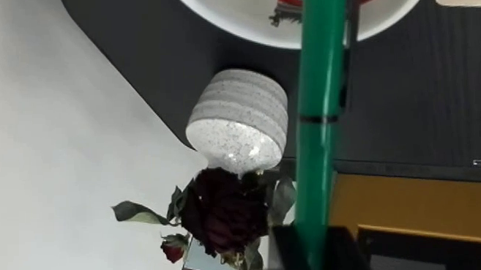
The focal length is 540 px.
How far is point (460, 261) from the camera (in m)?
2.138
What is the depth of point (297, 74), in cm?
38.7
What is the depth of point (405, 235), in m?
2.220
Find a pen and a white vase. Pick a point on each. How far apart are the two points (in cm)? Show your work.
Pen: at (319, 69), depth ≈ 14.2 cm
White vase: at (239, 116), depth ≈ 37.4 cm
Gap in the image plane ≈ 2.6 cm
Depth gap = 37.4 − 14.2 = 23.2 cm
Straight-line distance = √(gap in the image plane² + depth gap²) = √(2.6² + 23.2²) = 23.3 cm
